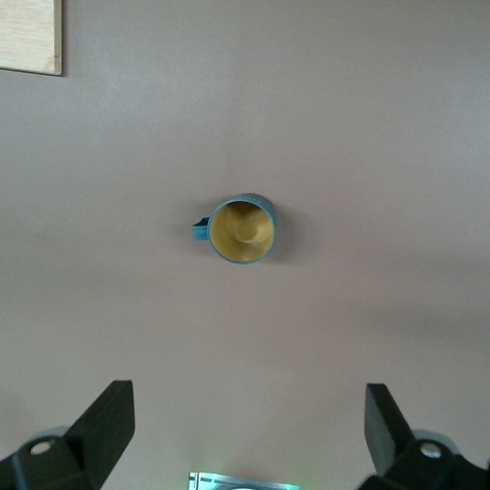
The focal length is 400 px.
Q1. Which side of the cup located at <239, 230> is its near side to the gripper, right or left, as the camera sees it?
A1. right

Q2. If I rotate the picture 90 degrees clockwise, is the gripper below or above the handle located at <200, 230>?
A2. below

